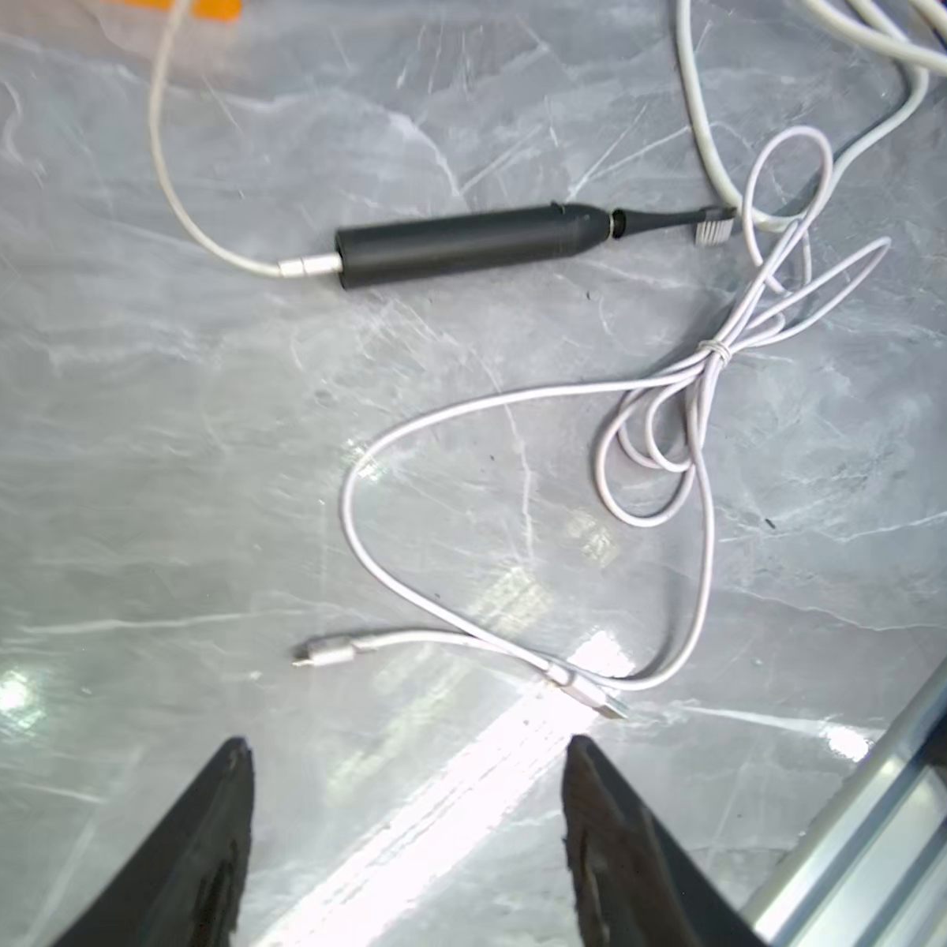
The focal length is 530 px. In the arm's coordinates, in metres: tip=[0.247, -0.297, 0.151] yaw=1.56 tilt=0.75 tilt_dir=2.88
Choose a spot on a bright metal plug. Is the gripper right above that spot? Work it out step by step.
Bright metal plug: at (326, 655)
Going straight down, the gripper lands at: (343, 679)
Gap right in the picture ≈ -0.008 m
Gap up in the picture ≈ 0.010 m
Picture right, in the arm's axes = (cos(yaw), sin(yaw)) = (cos(1.56), sin(1.56)) = (0.011, 1.000)
Picture up, in the arm's axes = (-sin(yaw), cos(yaw)) = (-1.000, 0.011)
Move = gap right × picture right + gap up × picture up = -0.008 × (0.011, 1.000) + 0.010 × (-1.000, 0.011) = (-0.010, -0.008) m
New position = tip + move = (0.247, -0.297) + (-0.010, -0.008) = (0.237, -0.305) m
Length of the move = √((-0.010)² + (-0.008)²) = 0.013 m
Lined up (within 0.02 m)? 0.013 < 0.02, so yes
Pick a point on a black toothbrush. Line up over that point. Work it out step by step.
Black toothbrush: at (458, 241)
Going straight down, the gripper lands at: (343, 679)
Gap right in the picture ≈ 0.044 m
Gap up in the picture ≈ 0.177 m
Picture right, in the arm's axes = (cos(yaw), sin(yaw)) = (cos(1.56), sin(1.56)) = (0.011, 1.000)
Picture up, in the arm's axes = (-sin(yaw), cos(yaw)) = (-1.000, 0.011)
Move = gap right × picture right + gap up × picture up = 0.044 × (0.011, 1.000) + 0.177 × (-1.000, 0.011) = (-0.177, 0.046) m
New position = tip + move = (0.247, -0.297) + (-0.177, 0.046) = (0.070, -0.251) m
Length of the move = √((-0.177)² + 0.046²) = 0.183 m
Lined up already (within 0.02 m)? 0.183 ≥ 0.02, so no
